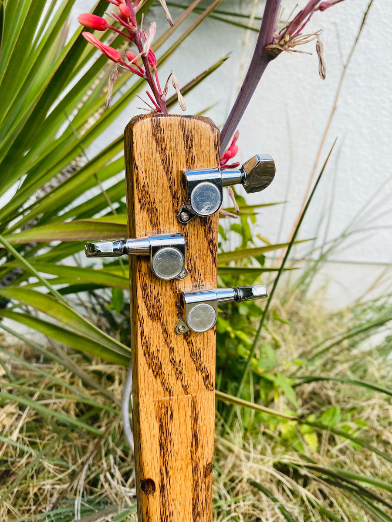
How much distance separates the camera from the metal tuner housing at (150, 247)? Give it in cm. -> Roughly 19.3 centimeters
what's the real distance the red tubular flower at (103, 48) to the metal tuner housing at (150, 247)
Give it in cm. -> Roughly 8.6 centimeters
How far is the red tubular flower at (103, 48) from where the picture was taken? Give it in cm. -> Roughly 18.9 centimeters
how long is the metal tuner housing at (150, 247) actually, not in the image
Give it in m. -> Roughly 0.043 meters
